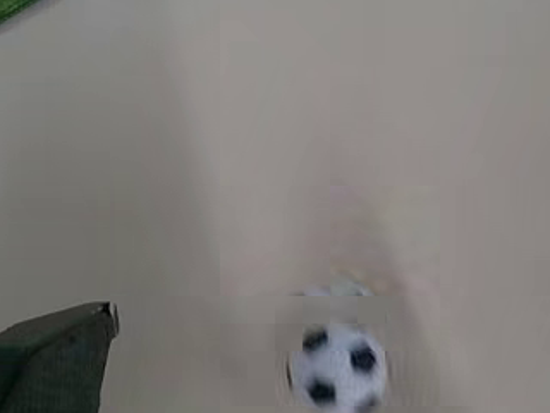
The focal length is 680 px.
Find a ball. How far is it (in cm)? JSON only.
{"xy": [339, 363], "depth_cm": 16.9}
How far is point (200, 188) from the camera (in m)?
0.21
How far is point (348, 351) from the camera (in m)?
0.17
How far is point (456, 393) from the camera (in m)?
0.16
